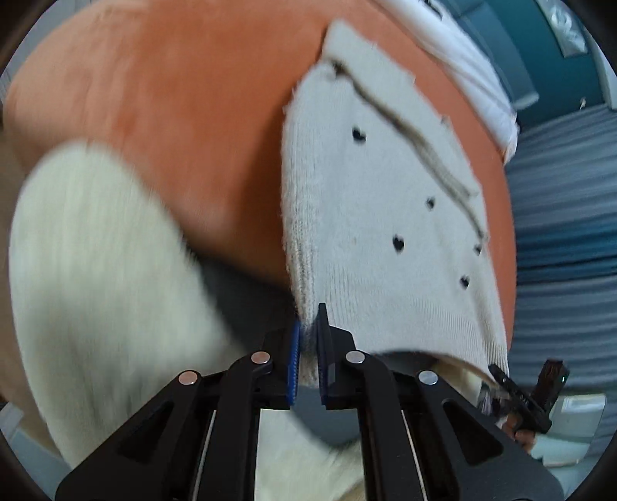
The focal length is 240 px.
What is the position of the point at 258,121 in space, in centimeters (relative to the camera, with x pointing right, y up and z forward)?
(-4.3, 11.1, 18.2)

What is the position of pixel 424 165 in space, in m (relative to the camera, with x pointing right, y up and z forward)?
(0.176, 0.130, 0.316)

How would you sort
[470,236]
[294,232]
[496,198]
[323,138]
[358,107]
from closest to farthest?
[294,232] → [323,138] → [358,107] → [470,236] → [496,198]

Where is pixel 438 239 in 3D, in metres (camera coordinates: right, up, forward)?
(0.176, 0.015, 0.290)

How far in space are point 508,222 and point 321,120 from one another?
1.286 meters

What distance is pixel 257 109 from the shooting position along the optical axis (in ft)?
0.598

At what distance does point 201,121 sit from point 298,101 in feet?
0.263

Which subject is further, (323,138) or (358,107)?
(358,107)

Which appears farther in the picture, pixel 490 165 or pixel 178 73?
pixel 490 165

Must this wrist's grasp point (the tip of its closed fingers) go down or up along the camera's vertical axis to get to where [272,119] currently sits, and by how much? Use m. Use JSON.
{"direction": "up", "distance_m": 0.152}

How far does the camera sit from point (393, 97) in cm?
27.7

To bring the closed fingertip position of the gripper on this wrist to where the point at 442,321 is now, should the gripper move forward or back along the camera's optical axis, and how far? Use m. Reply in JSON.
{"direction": "forward", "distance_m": 0.104}

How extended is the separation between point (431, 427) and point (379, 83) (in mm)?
366

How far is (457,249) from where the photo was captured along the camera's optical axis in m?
0.322

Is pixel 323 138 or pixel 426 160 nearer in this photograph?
pixel 323 138

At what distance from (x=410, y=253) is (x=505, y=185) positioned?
4.782ft

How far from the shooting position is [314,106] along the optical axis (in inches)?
7.04

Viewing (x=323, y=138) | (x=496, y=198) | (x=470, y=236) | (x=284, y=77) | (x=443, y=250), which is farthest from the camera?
(x=496, y=198)

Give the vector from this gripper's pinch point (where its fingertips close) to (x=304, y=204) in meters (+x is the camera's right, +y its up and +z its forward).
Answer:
(-0.003, 0.062, 0.010)

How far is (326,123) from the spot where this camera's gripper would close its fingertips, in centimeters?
15.3

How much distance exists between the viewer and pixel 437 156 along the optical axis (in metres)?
0.321

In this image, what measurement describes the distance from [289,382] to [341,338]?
3.1 centimetres

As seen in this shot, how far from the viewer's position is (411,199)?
0.265 m

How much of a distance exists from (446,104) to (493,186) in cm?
43.8

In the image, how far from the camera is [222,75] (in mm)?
164

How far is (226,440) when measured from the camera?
0.042 m

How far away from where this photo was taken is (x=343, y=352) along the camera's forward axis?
8.4cm
